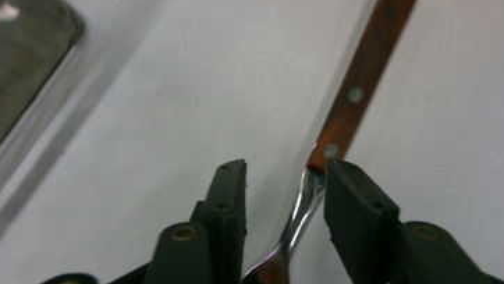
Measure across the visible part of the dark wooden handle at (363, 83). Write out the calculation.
True size ≈ 1.5 cm
Endpoints: (346, 75), (375, 88)
Size in pixels = √((375 - 346)² + (88 - 75)²) = 32 px
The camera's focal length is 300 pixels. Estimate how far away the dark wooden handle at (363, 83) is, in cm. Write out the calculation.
Depth = focal length × true size / size in pixels = 300 × 1.5 / 32 = 14.1 cm
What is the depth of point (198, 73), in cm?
14.1
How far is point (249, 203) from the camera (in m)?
0.134
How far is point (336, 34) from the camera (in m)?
0.142
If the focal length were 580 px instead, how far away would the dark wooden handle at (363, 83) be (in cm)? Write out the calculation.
Depth = focal length × true size / size in pixels = 580 × 1.5 / 32 = 27.2 cm
